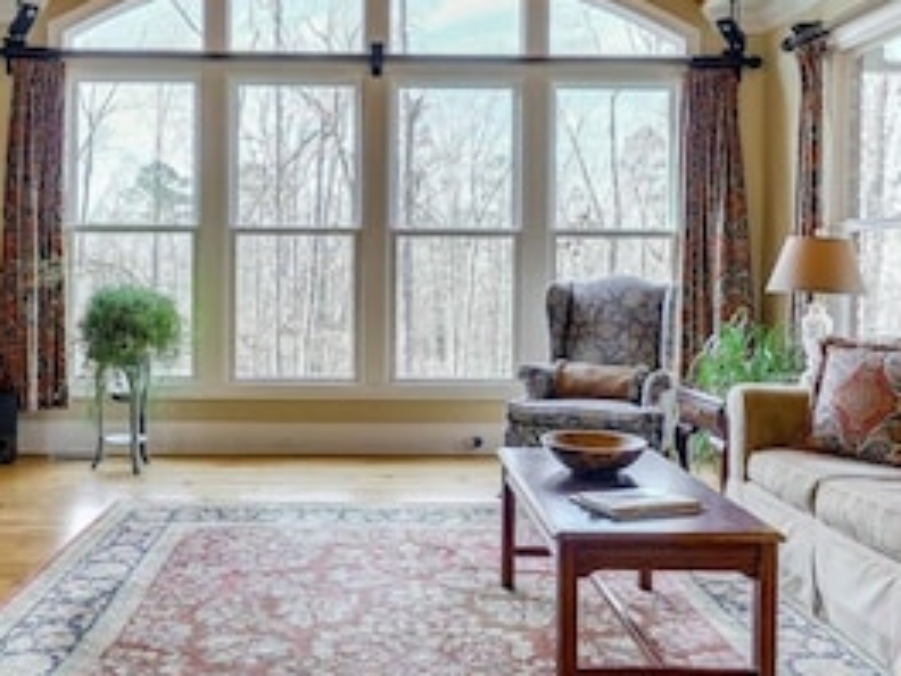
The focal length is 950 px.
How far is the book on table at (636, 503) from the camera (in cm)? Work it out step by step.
Opposite edges: (579, 506), (698, 500)
Actual size ≈ 31.2 cm
Size in the image = √((698 − 579)² + (506 − 500)²) = 119 px
Distance = focal length × actual size / size in the image = 950 × 31.2 / 119 = 249.1 cm
